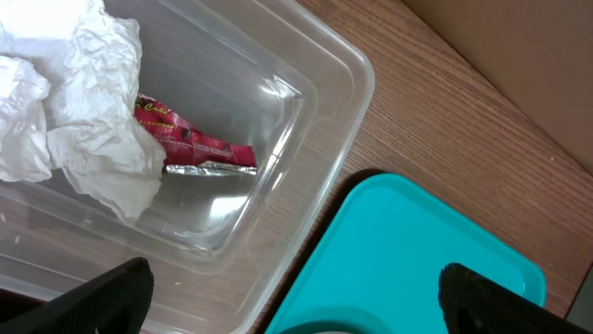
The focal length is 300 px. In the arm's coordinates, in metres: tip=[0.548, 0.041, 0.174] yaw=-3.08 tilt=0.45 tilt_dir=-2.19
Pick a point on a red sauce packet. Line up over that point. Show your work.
Red sauce packet: at (200, 156)
Spot straight below the gripper: (237, 184)
Offset right in the picture ≈ -0.029 m
Offset up in the picture ≈ 0.028 m
Picture right, in the arm's axes = (cos(yaw), sin(yaw)) = (cos(-3.08), sin(-3.08)) = (-0.998, -0.062)
Picture up, in the arm's axes = (-sin(yaw), cos(yaw)) = (0.062, -0.998)
Move = offset right · picture right + offset up · picture up = -0.029 · (-0.998, -0.062) + 0.028 · (0.062, -0.998) = (0.031, -0.026) m
New position = tip + move = (0.548, 0.041) + (0.031, -0.026) = (0.579, 0.015) m
Distance to move = √(0.031² + (-0.026)²) = 0.040 m
Lined up before the move (within 0.02 m)? 0.040 ≥ 0.02, so no
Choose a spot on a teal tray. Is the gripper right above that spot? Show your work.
Teal tray: at (363, 291)
Spot straight below the gripper: (237, 184)
Offset right in the picture ≈ 0.127 m
Offset up in the picture ≈ -0.117 m
Picture right, in the arm's axes = (cos(yaw), sin(yaw)) = (cos(-3.08), sin(-3.08)) = (-0.998, -0.062)
Picture up, in the arm's axes = (-sin(yaw), cos(yaw)) = (0.062, -0.998)
Move = offset right · picture right + offset up · picture up = 0.127 · (-0.998, -0.062) + (-0.117) · (0.062, -0.998) = (-0.134, 0.109) m
New position = tip + move = (0.548, 0.041) + (-0.134, 0.109) = (0.414, 0.150) m
Distance to move = √((-0.134)² + 0.109²) = 0.173 m
Lined up (within 0.02 m)? 0.173 ≥ 0.02, so no
